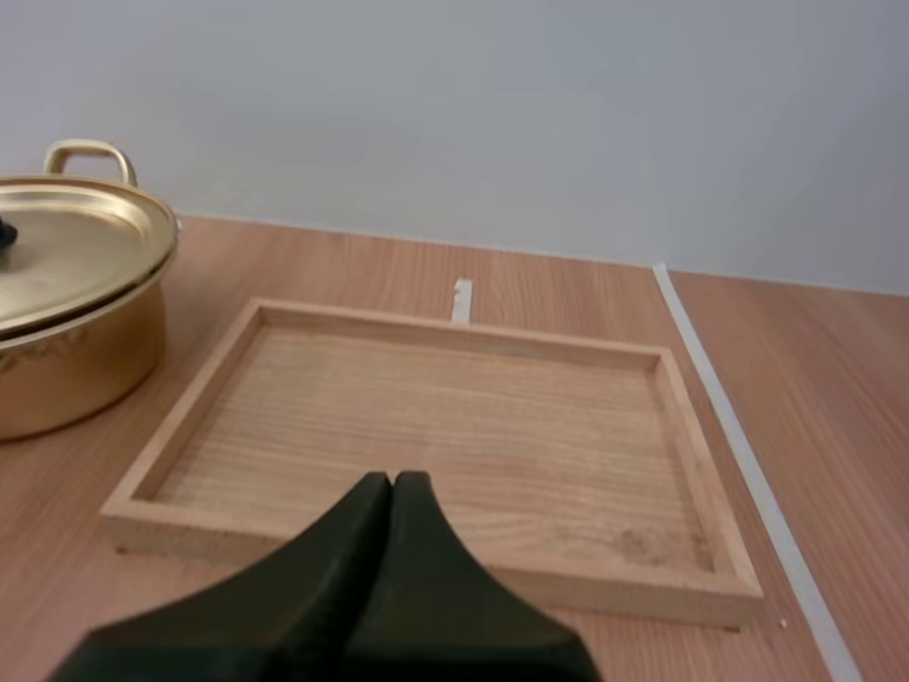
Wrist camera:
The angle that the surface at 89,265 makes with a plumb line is 83 deg.
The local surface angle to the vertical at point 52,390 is 12 deg.
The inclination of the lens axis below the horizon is 37 deg.
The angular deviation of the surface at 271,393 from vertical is 90 deg.
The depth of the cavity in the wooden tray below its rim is 1.5 cm.
